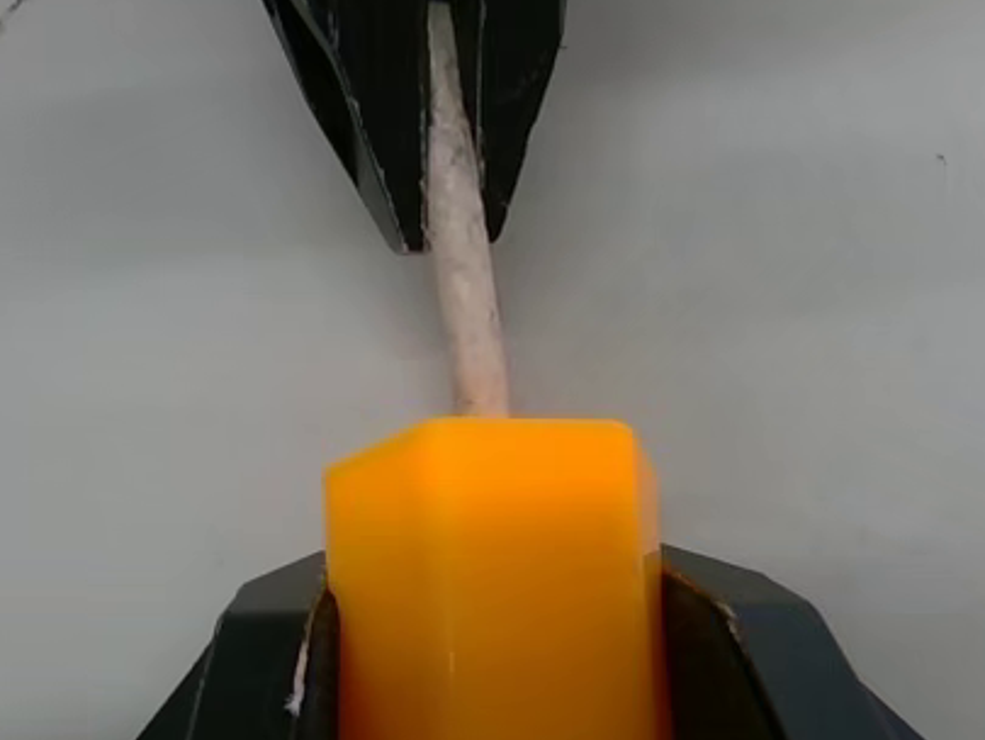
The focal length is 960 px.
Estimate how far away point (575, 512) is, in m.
0.078
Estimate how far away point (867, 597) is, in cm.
10.3
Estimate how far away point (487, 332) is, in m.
0.097
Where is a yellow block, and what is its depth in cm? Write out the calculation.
Pixel: (492, 575)
Edges: (339, 611), (657, 593)
Size in the image = √((657 - 339)² + (611 - 593)²) = 319 px
Real size ≈ 2.7 cm
Depth = focal length · real size / size in the image = 960 · 2.7 / 319 = 8.1 cm
